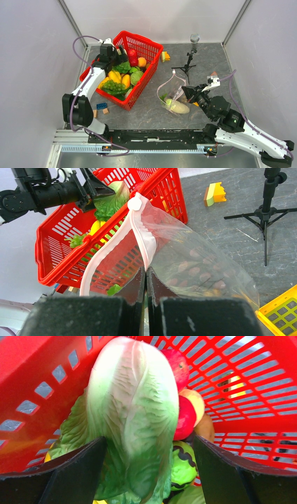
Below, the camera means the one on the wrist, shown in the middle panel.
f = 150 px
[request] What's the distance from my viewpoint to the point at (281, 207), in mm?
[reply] 408
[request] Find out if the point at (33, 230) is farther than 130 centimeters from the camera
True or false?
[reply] False.
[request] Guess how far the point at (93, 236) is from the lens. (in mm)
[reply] 337
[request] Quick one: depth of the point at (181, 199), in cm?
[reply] 44.4
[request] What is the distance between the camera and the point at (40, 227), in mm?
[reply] 530
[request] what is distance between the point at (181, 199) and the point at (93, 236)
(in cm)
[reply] 27.3
